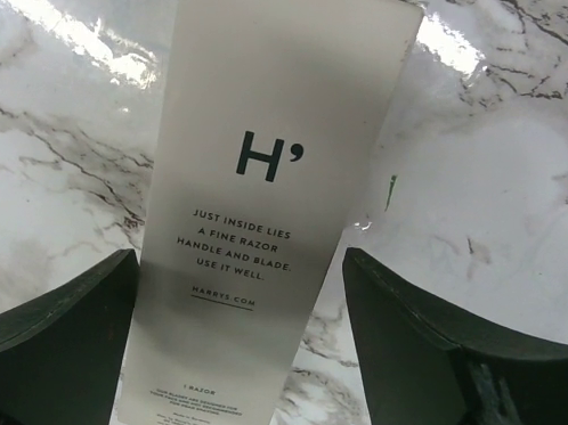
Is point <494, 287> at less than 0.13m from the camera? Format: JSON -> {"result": false}
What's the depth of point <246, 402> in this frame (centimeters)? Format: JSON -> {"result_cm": 15.8}
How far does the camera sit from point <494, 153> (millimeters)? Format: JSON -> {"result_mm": 150}
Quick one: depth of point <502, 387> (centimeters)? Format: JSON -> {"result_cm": 5.7}
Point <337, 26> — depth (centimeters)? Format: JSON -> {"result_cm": 10.5}
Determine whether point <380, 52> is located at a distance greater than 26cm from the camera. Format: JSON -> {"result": false}
